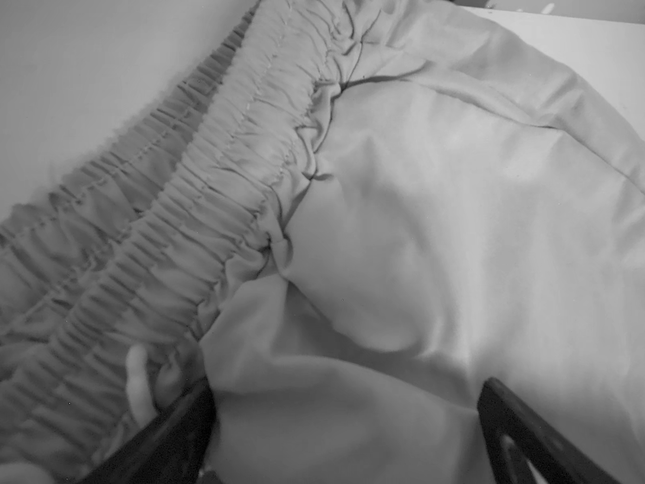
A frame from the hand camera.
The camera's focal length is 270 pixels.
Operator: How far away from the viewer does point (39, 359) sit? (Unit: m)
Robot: The depth is 0.087 metres.
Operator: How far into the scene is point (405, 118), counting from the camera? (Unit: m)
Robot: 0.125 metres.
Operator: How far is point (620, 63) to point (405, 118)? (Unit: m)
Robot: approx 0.230 metres
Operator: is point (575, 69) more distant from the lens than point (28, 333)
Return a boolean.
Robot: True
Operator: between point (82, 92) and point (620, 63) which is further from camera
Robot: That's point (620, 63).
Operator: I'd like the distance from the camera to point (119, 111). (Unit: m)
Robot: That's 0.110 metres.
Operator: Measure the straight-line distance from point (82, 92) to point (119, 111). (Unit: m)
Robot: Close to 0.013 metres.
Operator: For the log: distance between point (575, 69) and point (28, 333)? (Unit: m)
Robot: About 0.315 metres apart.
